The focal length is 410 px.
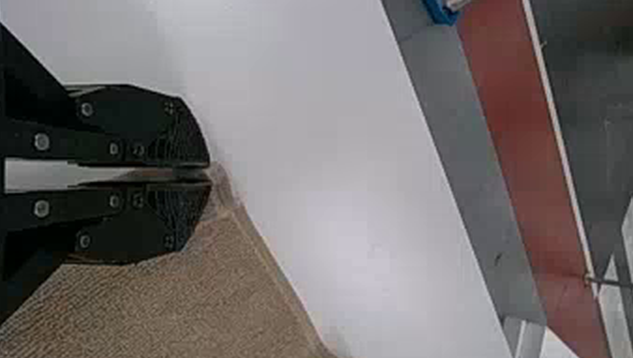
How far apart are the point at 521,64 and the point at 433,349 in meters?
2.434

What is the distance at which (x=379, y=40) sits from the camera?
34.3cm

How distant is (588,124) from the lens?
3.160 m

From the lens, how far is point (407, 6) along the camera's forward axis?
165.4cm

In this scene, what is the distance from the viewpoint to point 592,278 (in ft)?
9.661

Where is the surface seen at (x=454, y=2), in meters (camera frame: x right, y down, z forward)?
(0.598, -0.766, 1.710)

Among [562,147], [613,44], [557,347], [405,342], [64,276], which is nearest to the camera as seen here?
[64,276]

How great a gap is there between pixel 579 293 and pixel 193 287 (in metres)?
3.453

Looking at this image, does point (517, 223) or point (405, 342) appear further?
point (517, 223)

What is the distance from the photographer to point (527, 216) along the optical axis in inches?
92.84

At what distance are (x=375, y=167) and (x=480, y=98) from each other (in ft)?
6.266

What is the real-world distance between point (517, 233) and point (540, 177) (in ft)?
1.589

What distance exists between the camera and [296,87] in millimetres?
297

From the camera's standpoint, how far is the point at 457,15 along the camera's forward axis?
68.86 inches

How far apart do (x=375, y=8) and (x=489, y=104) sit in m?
1.973

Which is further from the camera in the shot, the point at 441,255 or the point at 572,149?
the point at 572,149

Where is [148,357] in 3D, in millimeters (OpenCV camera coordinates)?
(-94, 100, 235)

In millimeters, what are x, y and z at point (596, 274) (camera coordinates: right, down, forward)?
(2306, 790, 3173)

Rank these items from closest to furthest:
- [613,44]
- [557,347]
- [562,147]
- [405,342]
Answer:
[405,342] → [557,347] → [562,147] → [613,44]

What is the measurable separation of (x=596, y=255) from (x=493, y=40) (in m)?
2.205

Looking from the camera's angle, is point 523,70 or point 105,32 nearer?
point 105,32

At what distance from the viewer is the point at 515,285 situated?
2.230m

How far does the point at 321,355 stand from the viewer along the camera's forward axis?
0.305 meters
